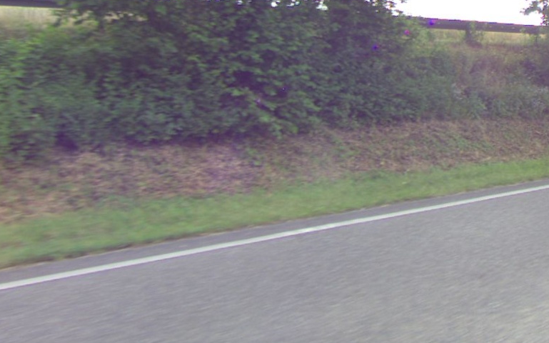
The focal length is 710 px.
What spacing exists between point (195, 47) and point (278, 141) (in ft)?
6.82

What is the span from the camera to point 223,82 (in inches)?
457

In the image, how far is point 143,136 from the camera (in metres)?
10.7

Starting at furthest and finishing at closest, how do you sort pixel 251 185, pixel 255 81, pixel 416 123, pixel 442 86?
pixel 442 86 → pixel 416 123 → pixel 255 81 → pixel 251 185

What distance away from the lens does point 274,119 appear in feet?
40.0

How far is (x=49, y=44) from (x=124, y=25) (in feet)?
3.96

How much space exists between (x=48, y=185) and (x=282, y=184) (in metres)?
3.12

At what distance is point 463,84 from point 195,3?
7222mm

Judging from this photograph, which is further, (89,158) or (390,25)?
(390,25)

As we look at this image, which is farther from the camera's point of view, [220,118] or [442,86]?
[442,86]

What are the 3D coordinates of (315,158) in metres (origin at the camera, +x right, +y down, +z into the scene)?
(0.70, -0.22, 12.04)

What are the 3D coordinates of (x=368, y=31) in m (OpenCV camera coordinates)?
(1.95, -2.77, 14.38)

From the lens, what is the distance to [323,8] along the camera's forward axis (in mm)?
15507

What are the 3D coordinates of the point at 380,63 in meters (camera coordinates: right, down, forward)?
(2.16, -2.08, 14.13)

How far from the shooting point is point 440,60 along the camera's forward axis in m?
17.2

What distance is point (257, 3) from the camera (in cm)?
1220

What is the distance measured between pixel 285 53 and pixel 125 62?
2750mm

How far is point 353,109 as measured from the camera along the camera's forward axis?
13816 mm

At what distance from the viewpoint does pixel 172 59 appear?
1147 centimetres

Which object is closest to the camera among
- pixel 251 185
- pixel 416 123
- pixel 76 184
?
pixel 76 184

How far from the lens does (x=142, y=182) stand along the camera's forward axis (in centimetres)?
973

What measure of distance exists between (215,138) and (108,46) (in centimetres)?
225

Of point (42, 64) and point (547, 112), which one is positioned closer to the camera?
point (42, 64)
